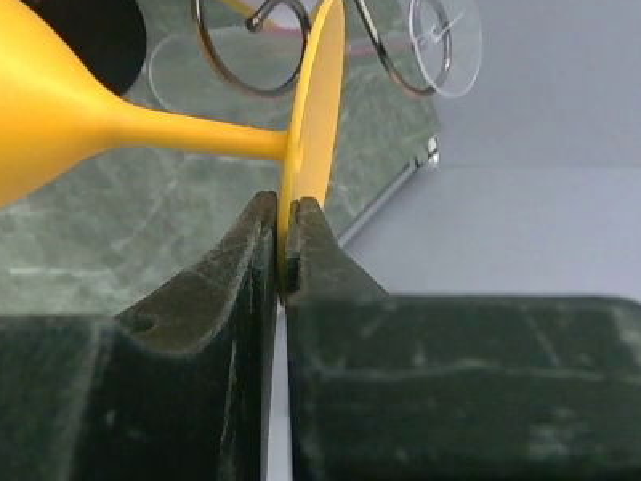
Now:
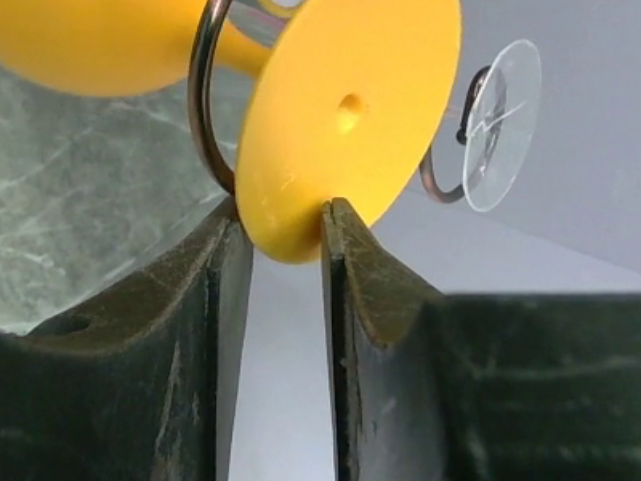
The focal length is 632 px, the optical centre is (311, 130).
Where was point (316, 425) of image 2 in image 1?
hidden
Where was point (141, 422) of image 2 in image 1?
on the gripper
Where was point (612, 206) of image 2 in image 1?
out of view
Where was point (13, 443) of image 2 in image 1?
on the gripper
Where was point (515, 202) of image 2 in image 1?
[569, 143]
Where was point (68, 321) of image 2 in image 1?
on the gripper
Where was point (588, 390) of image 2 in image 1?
on the gripper
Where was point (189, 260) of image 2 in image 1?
on the gripper
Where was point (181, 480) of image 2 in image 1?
on the gripper
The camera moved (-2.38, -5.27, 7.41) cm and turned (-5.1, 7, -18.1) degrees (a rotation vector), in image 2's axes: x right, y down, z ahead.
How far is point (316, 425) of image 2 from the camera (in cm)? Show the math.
In image 1: hidden, so can't triangulate
Estimated depth ≈ 49.0 cm
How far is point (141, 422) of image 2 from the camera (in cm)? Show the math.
In image 1: it moves with the camera, so can't triangulate
Estimated depth ≈ 6.6 cm
